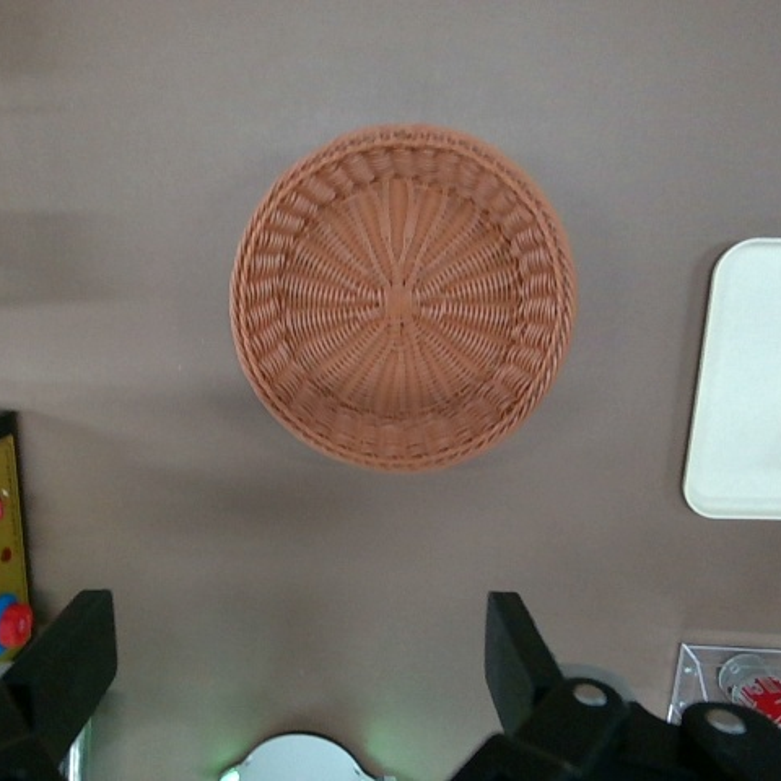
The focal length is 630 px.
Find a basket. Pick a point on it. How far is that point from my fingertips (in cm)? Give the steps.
Where the fingertips would meet: pixel (305, 601), depth ≈ 16.3 cm
Basket: pixel (404, 296), depth ≈ 57.5 cm
Ahead = object depth - fingertip depth = 57.5 - 16.3 = 41.2 cm
Right of the fingertips ≈ 5.9 cm
Down from the fingertips ≈ -14.5 cm
Straight-line distance = √(ahead² + right² + down²) = √(41.2² + 5.9² + (-14.5)²) = 44.1 cm
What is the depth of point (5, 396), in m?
0.63
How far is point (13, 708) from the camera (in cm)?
10.3
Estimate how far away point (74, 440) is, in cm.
64.0
